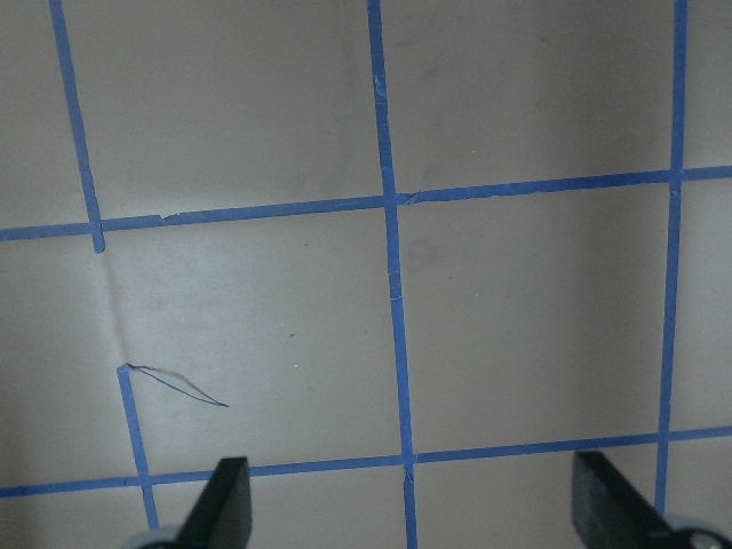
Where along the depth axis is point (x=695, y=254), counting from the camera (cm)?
46cm.
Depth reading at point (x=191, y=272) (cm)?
46cm.
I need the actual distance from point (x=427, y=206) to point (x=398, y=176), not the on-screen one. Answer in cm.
3cm.
